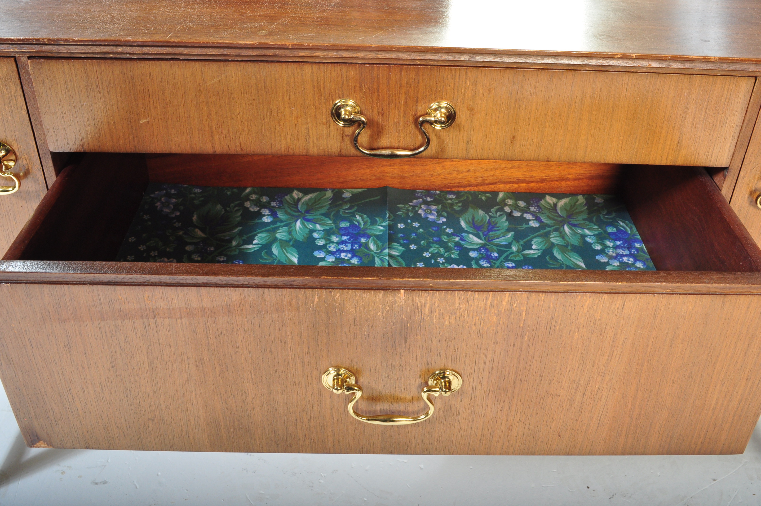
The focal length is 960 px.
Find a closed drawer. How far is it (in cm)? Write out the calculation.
Position in the image: (392, 113)
Endpoints: (40, 102), (738, 118)
Size in pixels = sqrt((738 - 40)^2 + (118 - 102)^2) = 698 px
Physical size: about 66.5 cm
Depth = focal length * physical size / size in pixels = 960 * 66.5 / 698 = 91.5 cm
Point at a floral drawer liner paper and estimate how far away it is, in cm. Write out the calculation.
Position in the image: (383, 228)
Endpoints: (131, 225), (638, 236)
Size in pixels = sqrt((638 - 131)^2 + (236 - 225)^2) = 507 px
Physical size: about 59.1 cm
Depth = focal length * physical size / size in pixels = 960 * 59.1 / 507 = 111.9 cm
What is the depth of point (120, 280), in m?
0.804
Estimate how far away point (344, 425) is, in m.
0.908
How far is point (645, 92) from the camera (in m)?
0.903
